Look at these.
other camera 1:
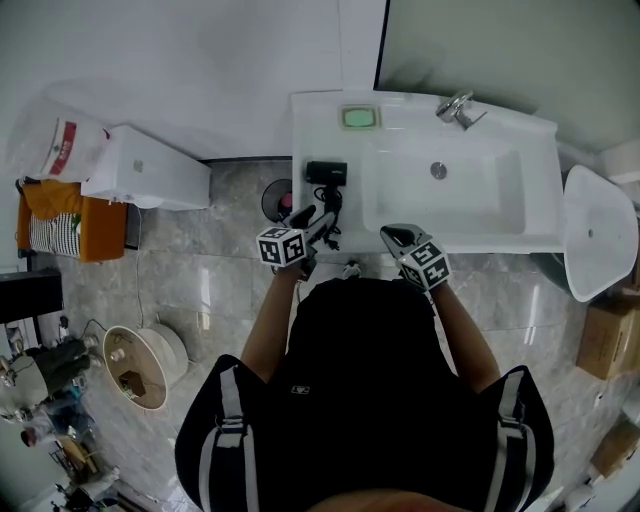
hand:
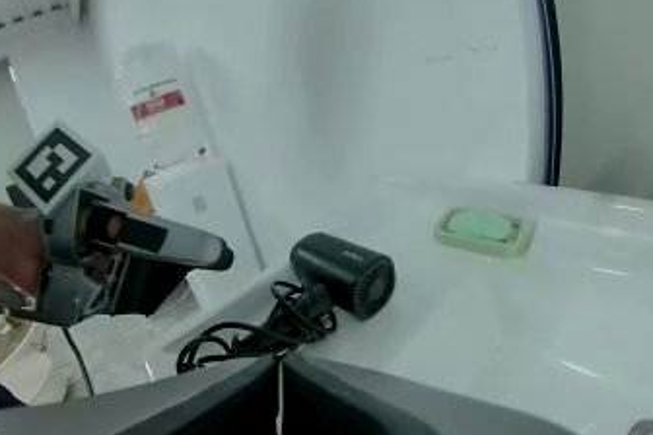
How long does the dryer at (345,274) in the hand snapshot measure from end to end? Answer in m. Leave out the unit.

0.130

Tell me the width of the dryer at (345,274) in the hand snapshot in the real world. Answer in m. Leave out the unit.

0.063

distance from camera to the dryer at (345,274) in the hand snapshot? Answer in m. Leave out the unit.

0.304

